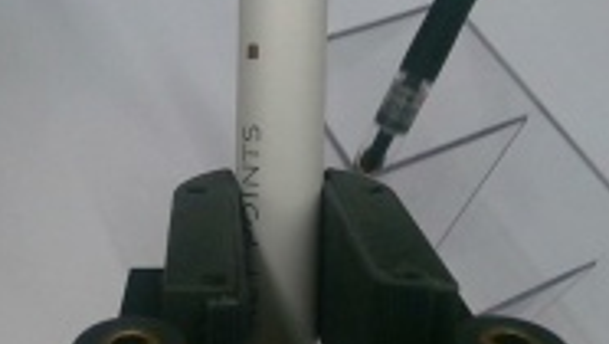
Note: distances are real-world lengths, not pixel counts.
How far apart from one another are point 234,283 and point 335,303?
18 millimetres

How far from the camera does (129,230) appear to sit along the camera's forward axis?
273 mm

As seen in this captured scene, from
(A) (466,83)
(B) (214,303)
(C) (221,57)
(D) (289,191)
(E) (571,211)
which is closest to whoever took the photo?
(B) (214,303)

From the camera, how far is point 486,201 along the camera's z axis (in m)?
0.233

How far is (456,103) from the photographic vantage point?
0.773 ft

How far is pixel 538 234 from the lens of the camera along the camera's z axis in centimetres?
21.8

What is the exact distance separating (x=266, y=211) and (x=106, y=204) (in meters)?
0.208

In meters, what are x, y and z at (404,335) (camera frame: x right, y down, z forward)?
(0.009, 0.016, 0.069)

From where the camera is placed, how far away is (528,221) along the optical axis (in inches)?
8.68

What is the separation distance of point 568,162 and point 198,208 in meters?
0.146

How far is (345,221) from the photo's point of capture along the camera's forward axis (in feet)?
0.259

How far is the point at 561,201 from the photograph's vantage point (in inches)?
8.23

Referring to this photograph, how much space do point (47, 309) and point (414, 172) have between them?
142 mm

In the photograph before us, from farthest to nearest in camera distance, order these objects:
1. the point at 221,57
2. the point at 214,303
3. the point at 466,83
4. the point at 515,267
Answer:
1. the point at 221,57
2. the point at 515,267
3. the point at 466,83
4. the point at 214,303

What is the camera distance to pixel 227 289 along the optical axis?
6.5cm

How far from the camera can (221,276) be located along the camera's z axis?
6.7cm

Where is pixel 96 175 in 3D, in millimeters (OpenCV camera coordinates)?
(-86, 1, 285)

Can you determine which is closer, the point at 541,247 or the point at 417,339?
the point at 417,339

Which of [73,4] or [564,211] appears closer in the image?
[564,211]

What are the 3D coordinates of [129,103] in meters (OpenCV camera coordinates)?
(-0.078, -0.030, 0.308)

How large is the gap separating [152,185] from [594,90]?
217 mm

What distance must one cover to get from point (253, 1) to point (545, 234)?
158 mm

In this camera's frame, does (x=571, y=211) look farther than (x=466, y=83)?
No
